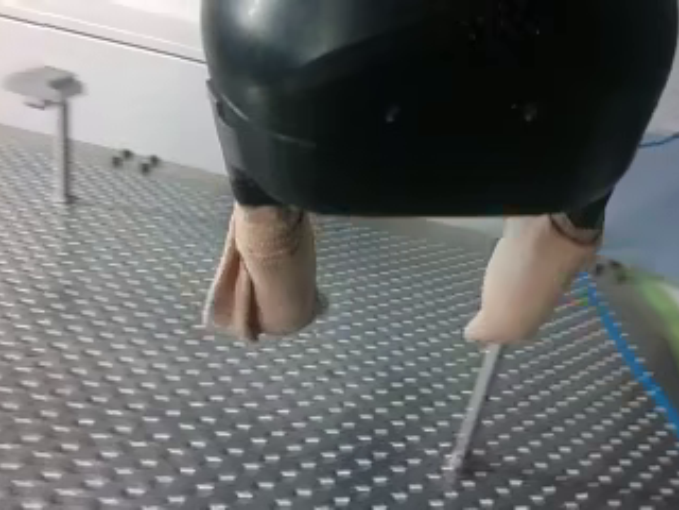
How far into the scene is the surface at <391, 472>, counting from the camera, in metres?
0.356
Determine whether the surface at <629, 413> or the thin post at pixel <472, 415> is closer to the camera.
thin post at pixel <472, 415>
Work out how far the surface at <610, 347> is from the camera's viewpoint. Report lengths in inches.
21.2
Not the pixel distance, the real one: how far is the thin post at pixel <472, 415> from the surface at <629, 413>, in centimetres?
16.7
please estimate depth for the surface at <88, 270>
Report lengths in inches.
19.2
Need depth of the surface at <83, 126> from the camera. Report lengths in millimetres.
1176
